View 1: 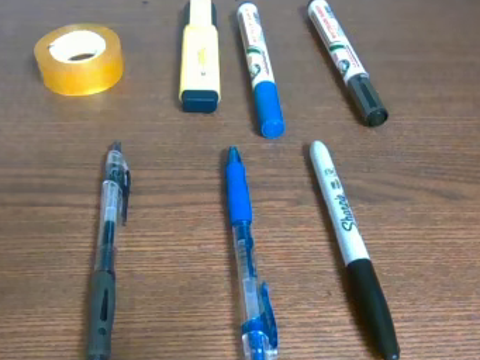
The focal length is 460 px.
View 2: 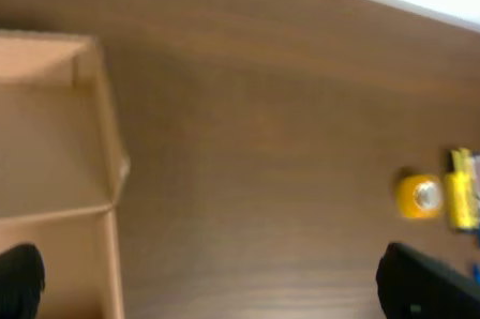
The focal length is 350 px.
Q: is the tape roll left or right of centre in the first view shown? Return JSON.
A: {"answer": "left"}
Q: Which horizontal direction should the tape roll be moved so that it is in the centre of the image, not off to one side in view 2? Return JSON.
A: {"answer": "left"}
